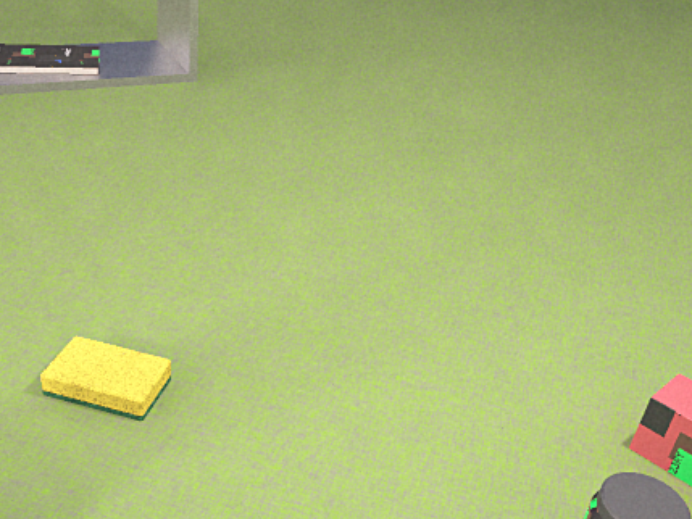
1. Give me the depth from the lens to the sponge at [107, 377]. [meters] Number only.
0.799
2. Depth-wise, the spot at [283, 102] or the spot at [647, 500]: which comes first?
spot at [647, 500]
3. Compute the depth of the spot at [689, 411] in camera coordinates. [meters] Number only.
0.794
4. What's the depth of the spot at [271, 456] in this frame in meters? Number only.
0.770
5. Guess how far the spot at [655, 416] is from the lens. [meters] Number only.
0.809
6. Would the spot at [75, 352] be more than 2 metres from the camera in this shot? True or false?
False
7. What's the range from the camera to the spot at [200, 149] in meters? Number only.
1.368
